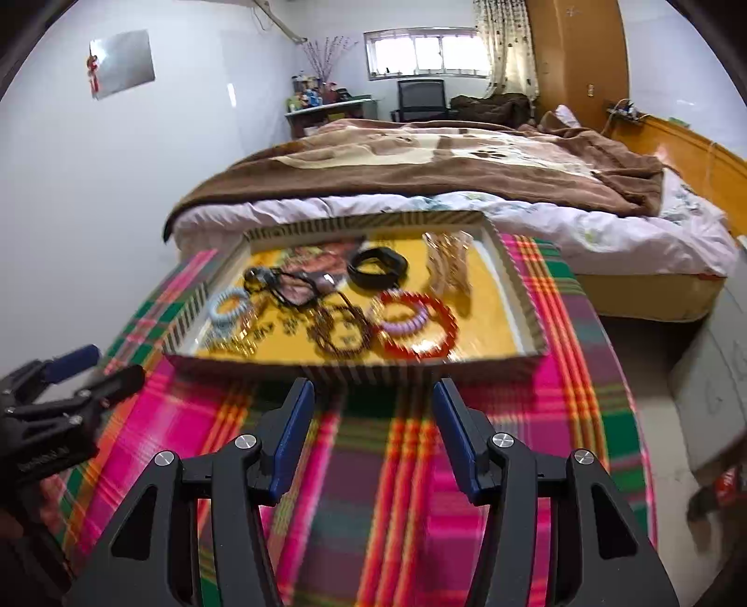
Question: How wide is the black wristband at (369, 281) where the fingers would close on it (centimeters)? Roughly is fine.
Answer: 6

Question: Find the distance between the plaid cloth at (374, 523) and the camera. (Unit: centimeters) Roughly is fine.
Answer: 14

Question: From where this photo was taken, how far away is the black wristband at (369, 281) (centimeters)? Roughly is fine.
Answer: 28

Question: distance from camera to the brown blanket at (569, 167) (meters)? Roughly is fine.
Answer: 0.81

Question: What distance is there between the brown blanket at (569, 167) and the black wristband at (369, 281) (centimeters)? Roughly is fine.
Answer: 108

